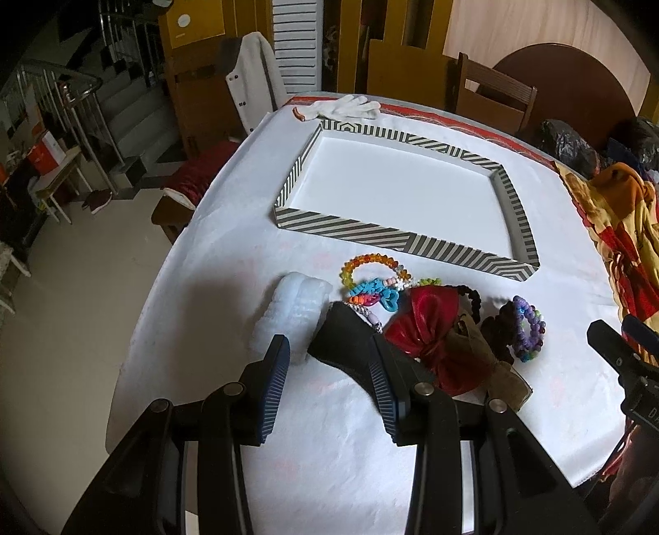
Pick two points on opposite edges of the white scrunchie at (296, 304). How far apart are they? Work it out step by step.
True size ≈ 4.5 cm
Edge pixels: (264, 311), (314, 333)
Size in the image = √((314 - 264)² + (333 - 311)²) = 55 px
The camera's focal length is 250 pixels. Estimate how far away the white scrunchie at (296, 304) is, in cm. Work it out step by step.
Distance from the camera = focal length × true size / size in the image = 250 × 4.5 / 55 = 20.5 cm
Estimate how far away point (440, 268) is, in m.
0.269
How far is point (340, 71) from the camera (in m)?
0.818
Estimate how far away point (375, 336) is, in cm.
11.2
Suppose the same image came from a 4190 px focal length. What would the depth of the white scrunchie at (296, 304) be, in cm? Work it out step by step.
Distance from the camera = focal length × true size / size in the image = 4190 × 4.5 / 55 = 342.8 cm
